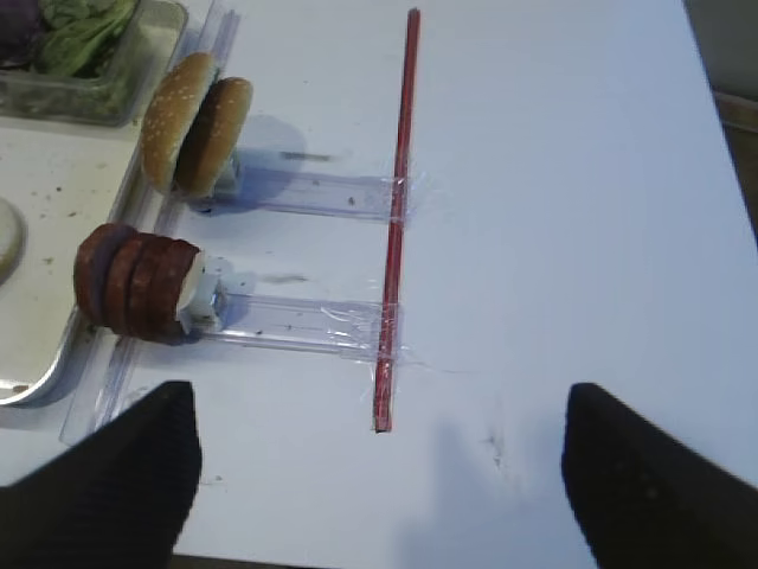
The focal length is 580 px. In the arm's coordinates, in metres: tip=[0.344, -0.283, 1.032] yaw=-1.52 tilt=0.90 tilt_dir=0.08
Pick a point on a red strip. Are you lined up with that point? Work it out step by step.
Red strip: pixel (385, 366)
Where the gripper would land, going straight down: (390, 536)
Error right in the picture ≈ -0.004 m
Error up in the picture ≈ 0.100 m
Picture right, in the arm's axes = (cos(yaw), sin(yaw)) = (cos(-1.52), sin(-1.52)) = (0.051, -0.999)
Picture up, in the arm's axes = (-sin(yaw), cos(yaw)) = (0.999, 0.051)
Move = error right × picture right + error up × picture up = -0.004 × (0.051, -0.999) + 0.100 × (0.999, 0.051) = (0.100, 0.009) m
Goal = tip + move = (0.344, -0.283) + (0.100, 0.009) = (0.444, -0.274) m
Distance to move = √(0.100² + 0.009²) = 0.100 m
Lined up (within 0.02 m)? 0.100 ≥ 0.02, so no
